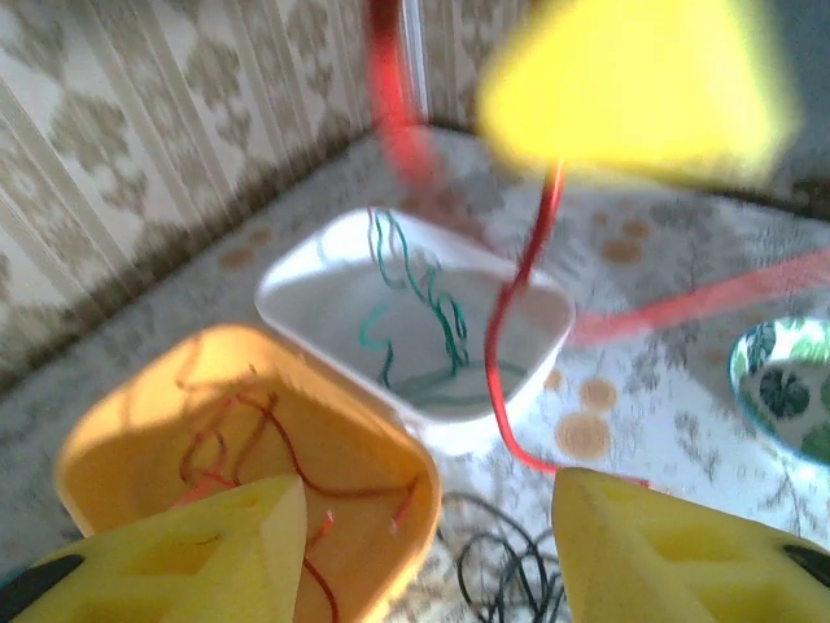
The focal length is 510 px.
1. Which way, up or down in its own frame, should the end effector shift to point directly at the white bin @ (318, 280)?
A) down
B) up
A
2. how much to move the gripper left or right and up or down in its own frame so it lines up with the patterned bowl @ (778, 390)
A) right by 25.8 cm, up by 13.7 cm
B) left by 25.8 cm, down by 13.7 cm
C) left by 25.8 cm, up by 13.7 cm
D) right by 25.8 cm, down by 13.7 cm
D
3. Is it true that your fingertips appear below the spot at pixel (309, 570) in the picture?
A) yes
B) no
B
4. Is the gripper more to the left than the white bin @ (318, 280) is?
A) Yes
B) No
B
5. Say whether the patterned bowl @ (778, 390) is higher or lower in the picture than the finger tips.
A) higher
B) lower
A
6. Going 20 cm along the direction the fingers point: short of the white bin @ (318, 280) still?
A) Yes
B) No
A
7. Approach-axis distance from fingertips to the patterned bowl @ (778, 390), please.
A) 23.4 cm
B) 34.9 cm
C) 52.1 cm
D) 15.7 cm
A
